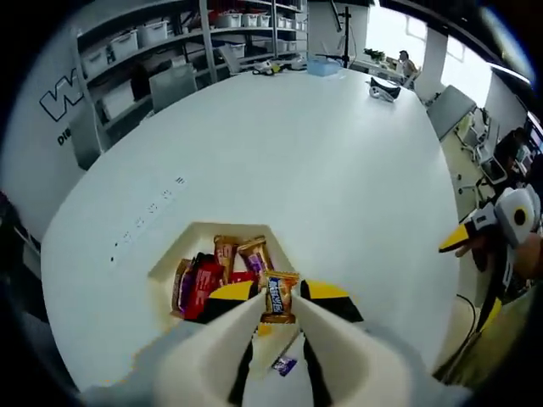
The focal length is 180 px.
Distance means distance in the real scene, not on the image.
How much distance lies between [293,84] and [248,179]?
67.5 centimetres

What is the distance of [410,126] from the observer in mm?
495

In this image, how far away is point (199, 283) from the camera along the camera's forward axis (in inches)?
7.36

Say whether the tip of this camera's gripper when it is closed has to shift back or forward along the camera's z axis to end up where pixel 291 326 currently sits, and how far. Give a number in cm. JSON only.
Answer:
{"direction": "forward", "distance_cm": 4.8}

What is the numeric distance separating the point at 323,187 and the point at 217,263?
21.7cm

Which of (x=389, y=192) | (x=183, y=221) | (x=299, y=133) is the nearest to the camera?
(x=183, y=221)

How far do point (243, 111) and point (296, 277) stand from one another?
0.548 m

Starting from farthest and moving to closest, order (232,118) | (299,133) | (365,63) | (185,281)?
(365,63)
(232,118)
(299,133)
(185,281)

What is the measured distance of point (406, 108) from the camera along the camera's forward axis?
0.625m

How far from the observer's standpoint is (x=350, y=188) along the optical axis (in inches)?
12.23

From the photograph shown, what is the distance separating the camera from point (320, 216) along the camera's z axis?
0.278 meters

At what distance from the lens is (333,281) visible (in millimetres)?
215

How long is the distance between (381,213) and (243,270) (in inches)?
9.67

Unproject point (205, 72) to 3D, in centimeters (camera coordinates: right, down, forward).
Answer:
(-83.3, -155.5, 159.6)

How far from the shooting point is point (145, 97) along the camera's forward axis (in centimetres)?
117.4

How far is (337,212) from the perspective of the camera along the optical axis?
0.924ft

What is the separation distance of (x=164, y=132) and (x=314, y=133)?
49.1 cm

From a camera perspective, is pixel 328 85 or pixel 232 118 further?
pixel 328 85

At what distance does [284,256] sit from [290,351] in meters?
0.126

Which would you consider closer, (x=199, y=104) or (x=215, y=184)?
(x=215, y=184)

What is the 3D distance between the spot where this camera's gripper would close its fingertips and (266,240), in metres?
0.110

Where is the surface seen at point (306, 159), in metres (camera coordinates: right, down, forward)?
(0.065, -0.090, 0.362)

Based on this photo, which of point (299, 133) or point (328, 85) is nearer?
point (299, 133)

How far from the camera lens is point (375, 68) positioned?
1.892 meters

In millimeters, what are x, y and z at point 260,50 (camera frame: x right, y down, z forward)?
(-282, -2756, 2354)

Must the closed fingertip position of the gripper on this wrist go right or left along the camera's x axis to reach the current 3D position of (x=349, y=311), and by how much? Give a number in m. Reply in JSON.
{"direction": "right", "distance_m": 0.036}

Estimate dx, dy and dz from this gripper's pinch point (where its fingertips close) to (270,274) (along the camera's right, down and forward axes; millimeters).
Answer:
(-2, 7, 12)
